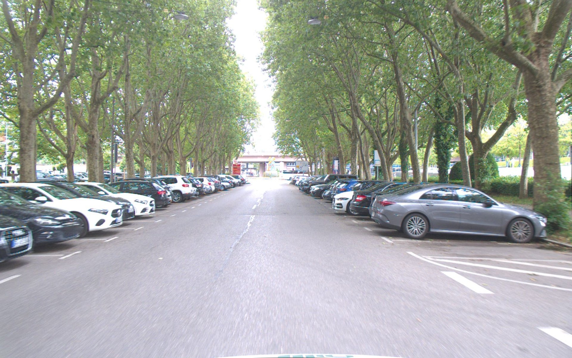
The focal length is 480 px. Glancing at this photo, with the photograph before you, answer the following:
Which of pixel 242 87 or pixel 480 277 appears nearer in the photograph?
pixel 480 277

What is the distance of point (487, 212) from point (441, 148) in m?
31.3

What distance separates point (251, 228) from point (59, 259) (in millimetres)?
5907

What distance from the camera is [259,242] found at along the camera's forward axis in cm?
1125

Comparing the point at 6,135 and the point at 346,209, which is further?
the point at 6,135

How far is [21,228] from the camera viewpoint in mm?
8608

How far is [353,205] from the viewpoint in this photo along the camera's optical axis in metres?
18.4

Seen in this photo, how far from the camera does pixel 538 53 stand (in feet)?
46.6

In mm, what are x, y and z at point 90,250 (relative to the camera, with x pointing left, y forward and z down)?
(4458, 10717, 1574)

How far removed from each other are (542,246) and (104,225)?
11.3m

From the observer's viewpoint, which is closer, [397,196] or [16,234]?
[16,234]

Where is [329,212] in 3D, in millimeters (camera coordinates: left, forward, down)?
(-1685, 21163, 1523)

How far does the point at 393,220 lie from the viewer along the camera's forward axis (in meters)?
12.8

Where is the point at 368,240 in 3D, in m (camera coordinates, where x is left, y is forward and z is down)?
(-1.92, 11.86, 1.51)

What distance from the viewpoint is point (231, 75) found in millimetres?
51938

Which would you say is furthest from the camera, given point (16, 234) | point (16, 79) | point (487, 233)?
point (16, 79)

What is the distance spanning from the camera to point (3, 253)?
7.93 metres

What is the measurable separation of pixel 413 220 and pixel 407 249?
244cm

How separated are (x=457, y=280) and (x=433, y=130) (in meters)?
42.8

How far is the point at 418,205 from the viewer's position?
498 inches

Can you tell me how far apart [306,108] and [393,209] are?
31.0m

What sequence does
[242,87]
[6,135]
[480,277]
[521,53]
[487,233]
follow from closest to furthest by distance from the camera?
[480,277]
[487,233]
[521,53]
[242,87]
[6,135]

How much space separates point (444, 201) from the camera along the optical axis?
12683 millimetres
